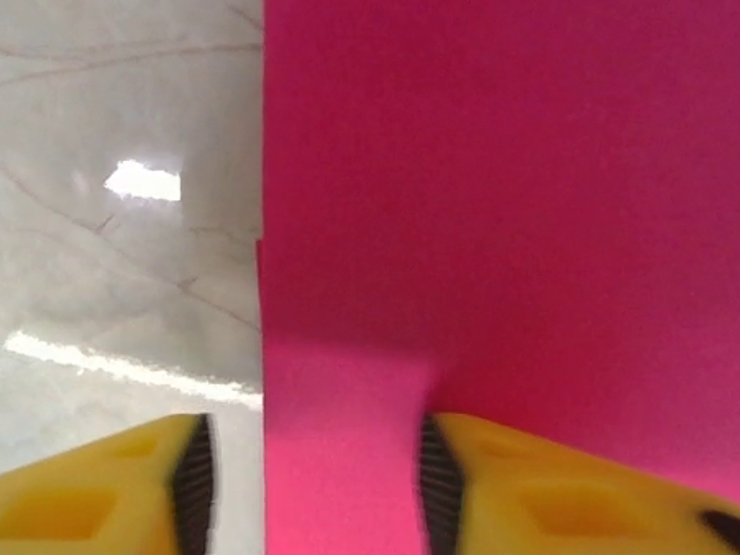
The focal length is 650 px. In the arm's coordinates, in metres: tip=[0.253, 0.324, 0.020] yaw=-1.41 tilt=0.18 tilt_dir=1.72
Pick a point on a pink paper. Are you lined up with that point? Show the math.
Pink paper: at (552, 23)
Spot straight below the gripper: (324, 406)
Offset right in the image ≈ 0.025 m
Offset up in the image ≈ 0.059 m
Image right, in the arm's axes = (cos(yaw), sin(yaw)) = (cos(-1.41), sin(-1.41)) = (0.160, -0.987)
Image up, in the arm's axes = (-sin(yaw), cos(yaw)) = (0.987, 0.160)
Move = offset right × image right + offset up × image up = 0.025 × (0.160, -0.987) + 0.059 × (0.987, 0.160) = (0.062, -0.015) m
Goal = tip + move = (0.253, 0.324) + (0.062, -0.015) = (0.315, 0.309) m
Length of the move = √(0.062² + (-0.015)²) = 0.064 m
Lined up (within 0.02 m)? 0.064 ≥ 0.02, so no
